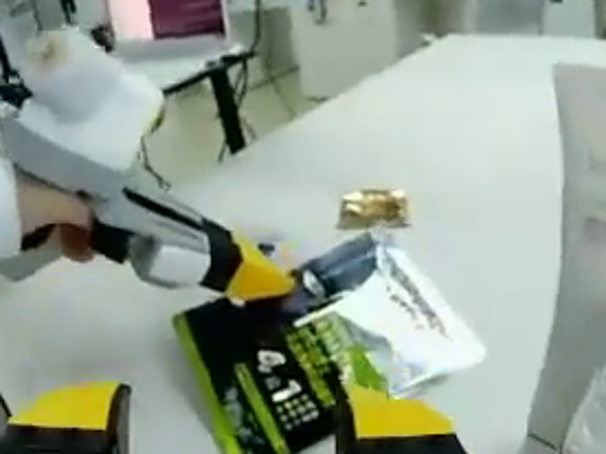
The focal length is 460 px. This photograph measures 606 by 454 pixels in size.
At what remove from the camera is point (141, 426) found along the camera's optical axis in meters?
0.26

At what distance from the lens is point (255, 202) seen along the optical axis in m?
0.49

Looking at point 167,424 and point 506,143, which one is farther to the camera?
point 506,143

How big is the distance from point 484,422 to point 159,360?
0.21m

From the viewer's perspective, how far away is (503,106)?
23.75 inches

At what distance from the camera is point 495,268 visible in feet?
1.07

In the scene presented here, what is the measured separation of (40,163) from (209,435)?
0.18m

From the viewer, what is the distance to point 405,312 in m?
0.29

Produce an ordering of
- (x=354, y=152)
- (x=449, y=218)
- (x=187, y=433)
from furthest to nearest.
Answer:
(x=354, y=152), (x=449, y=218), (x=187, y=433)

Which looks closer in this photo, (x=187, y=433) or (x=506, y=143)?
(x=187, y=433)

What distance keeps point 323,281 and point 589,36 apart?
7.918 feet

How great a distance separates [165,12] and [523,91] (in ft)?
1.88

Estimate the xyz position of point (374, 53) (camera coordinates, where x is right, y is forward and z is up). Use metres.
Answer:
(0.448, 2.619, 1.022)

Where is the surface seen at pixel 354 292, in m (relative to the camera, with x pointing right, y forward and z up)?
(0.033, 0.292, -0.042)

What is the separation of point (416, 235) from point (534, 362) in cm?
16.4

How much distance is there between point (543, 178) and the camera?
420 millimetres

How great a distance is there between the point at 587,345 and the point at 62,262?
0.47 meters

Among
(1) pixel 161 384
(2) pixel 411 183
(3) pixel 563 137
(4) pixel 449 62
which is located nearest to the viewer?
(3) pixel 563 137

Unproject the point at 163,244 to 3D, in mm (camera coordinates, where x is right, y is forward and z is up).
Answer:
(-72, 233, -10)

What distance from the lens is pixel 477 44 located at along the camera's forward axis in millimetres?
963

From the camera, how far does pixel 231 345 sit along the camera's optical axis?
0.27m

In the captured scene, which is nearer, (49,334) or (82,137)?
(82,137)

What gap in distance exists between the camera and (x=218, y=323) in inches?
10.75
